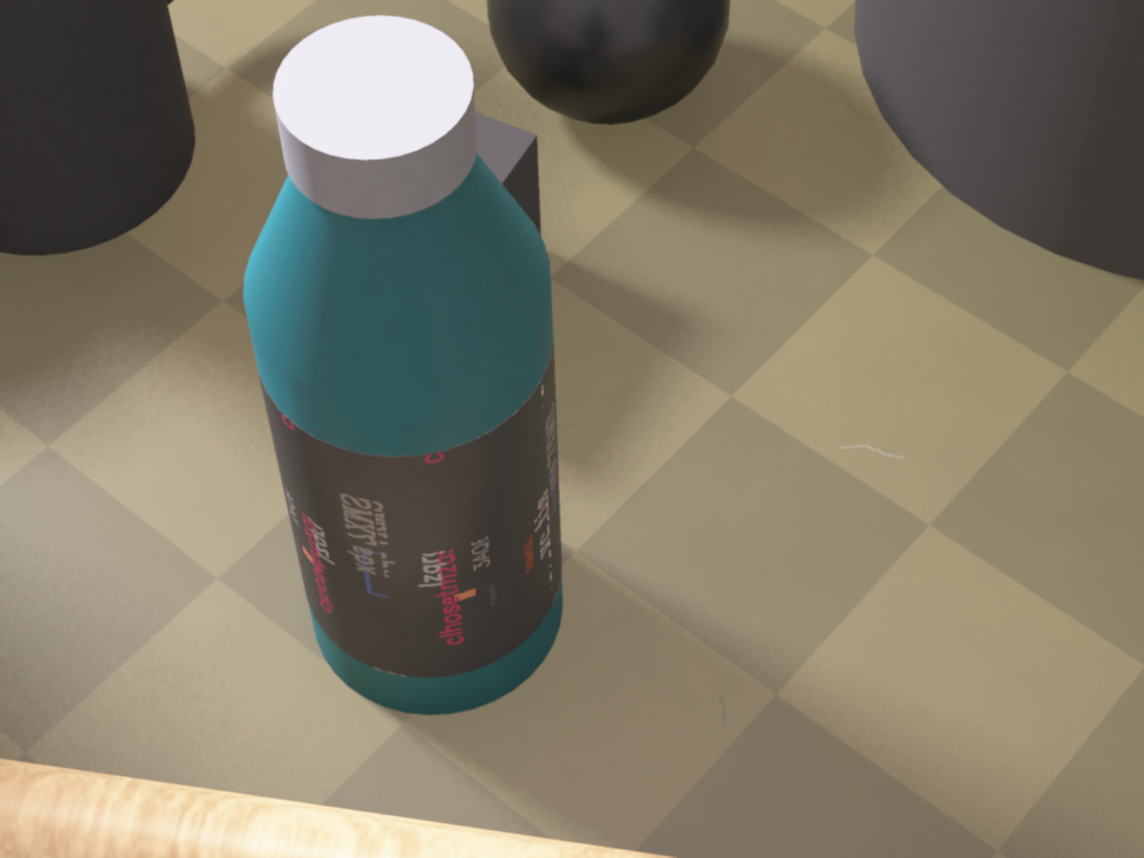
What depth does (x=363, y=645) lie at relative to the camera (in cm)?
42.0

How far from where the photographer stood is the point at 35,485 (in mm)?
470

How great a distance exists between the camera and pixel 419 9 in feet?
1.816

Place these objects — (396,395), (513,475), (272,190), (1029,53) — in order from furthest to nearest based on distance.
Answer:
(272,190)
(1029,53)
(513,475)
(396,395)

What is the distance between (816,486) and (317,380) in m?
0.147

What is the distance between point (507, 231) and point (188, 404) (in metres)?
0.150

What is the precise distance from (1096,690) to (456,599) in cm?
13.1

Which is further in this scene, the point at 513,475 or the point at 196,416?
the point at 196,416

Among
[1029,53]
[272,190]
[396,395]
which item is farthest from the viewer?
[272,190]

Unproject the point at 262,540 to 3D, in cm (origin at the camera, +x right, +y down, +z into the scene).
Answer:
(-6.4, 2.3, 46.1)

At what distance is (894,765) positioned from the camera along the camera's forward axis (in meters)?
0.428

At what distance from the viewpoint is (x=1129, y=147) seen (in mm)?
467

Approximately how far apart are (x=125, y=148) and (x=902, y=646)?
0.667 ft

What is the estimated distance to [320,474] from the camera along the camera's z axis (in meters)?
0.376

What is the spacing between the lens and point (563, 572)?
0.455 meters

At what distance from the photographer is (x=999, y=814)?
1.383 feet

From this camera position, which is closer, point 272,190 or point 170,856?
point 170,856

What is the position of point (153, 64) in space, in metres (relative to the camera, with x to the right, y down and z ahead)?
(-0.092, -0.081, 0.489)

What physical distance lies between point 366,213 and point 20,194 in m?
0.184

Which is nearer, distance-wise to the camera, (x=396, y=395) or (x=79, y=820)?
(x=396, y=395)

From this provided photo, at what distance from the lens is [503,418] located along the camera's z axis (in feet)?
1.207

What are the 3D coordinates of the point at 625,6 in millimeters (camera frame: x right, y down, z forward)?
(12, -93, 486)
